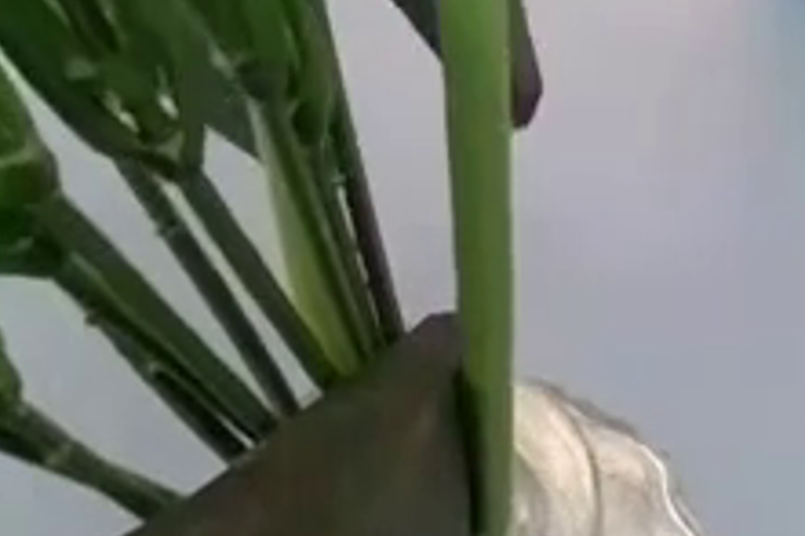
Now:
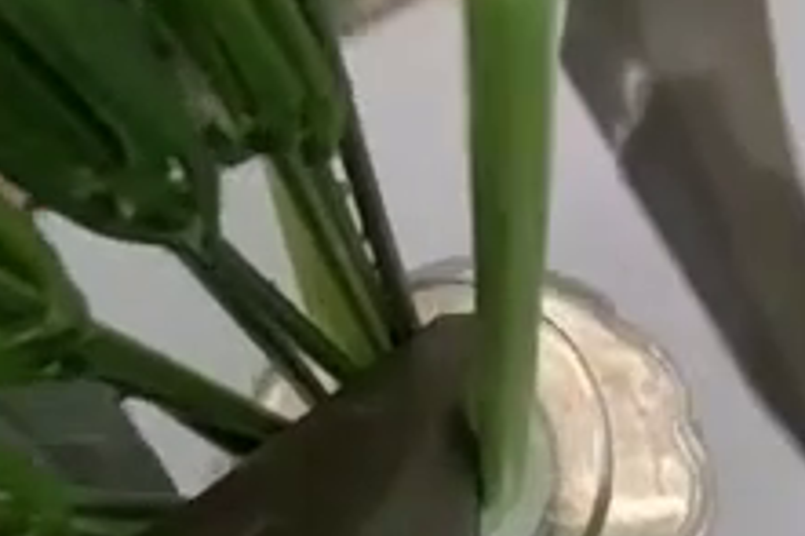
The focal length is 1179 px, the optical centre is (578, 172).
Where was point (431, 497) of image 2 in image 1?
on the gripper
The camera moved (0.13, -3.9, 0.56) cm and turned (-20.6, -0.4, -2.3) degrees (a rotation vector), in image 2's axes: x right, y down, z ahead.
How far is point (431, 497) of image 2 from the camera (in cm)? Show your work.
In image 1: it moves with the camera, so can't triangulate
Depth by eye ≈ 8.1 cm
